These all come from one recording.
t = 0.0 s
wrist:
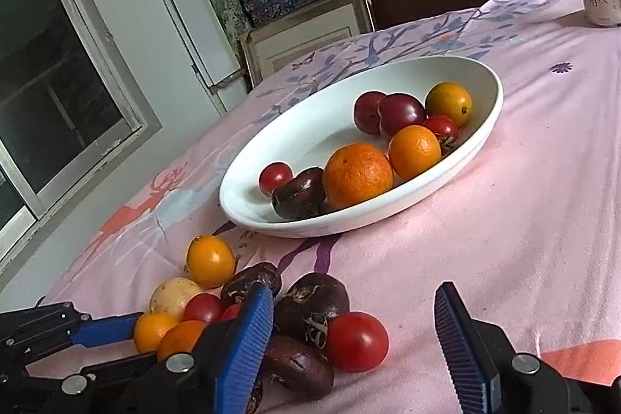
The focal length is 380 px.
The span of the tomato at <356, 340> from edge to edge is 0.028 metres.
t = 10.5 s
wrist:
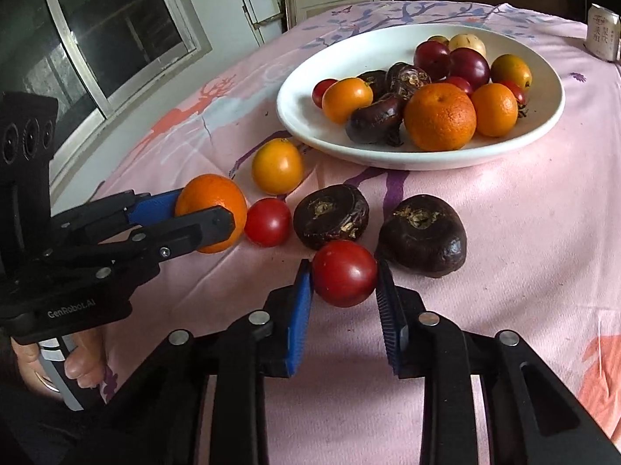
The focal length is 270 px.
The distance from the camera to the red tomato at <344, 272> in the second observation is 0.105 metres.
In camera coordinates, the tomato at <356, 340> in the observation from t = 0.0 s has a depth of 0.154 metres.
